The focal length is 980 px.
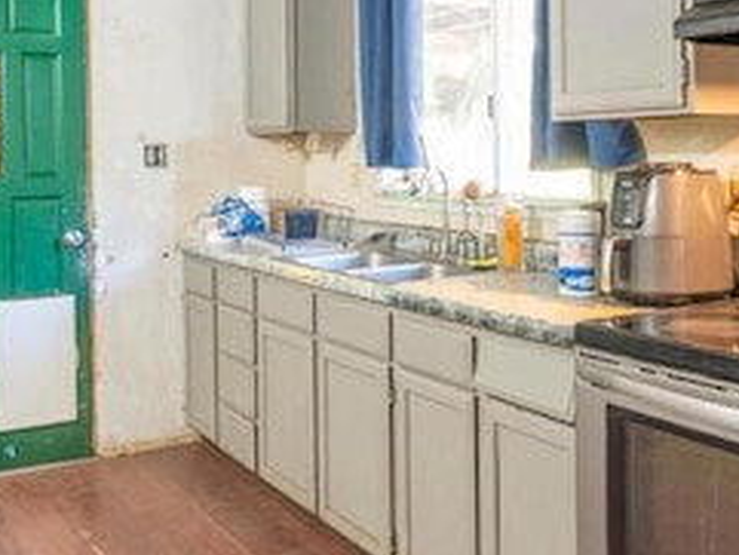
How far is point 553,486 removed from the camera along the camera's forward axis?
2310mm

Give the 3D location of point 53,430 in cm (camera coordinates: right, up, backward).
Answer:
(-134, -63, -418)

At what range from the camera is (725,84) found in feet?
7.69

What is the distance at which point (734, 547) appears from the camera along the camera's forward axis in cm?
185

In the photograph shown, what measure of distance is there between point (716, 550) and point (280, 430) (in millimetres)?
1940

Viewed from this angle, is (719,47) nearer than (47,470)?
Yes

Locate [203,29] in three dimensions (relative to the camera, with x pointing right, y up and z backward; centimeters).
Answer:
(-76, 114, -434)

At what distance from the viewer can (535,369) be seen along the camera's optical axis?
2.32 meters

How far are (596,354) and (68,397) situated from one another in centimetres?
276

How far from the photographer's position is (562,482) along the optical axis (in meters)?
2.28

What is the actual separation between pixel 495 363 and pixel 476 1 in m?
1.64

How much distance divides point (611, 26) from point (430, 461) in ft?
4.11

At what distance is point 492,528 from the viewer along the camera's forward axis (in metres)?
2.52

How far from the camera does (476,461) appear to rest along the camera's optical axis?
2552 mm

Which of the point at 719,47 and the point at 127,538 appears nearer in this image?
the point at 719,47

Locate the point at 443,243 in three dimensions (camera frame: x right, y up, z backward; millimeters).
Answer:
(267, 134, -3623)

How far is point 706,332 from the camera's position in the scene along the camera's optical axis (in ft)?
6.48

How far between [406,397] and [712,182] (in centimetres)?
101

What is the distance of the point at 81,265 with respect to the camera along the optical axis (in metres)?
4.17

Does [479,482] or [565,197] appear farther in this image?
[565,197]

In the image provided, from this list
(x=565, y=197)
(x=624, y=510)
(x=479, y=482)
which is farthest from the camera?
(x=565, y=197)

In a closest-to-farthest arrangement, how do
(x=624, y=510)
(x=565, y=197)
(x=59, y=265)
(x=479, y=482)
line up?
(x=624, y=510), (x=479, y=482), (x=565, y=197), (x=59, y=265)

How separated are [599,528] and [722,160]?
3.57 ft
